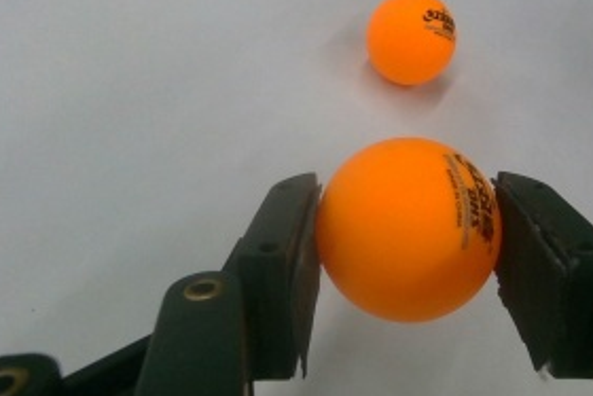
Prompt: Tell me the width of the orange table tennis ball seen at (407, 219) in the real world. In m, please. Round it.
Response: I'd say 0.03 m.

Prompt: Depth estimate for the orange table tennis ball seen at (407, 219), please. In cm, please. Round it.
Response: Somewhere near 7 cm.

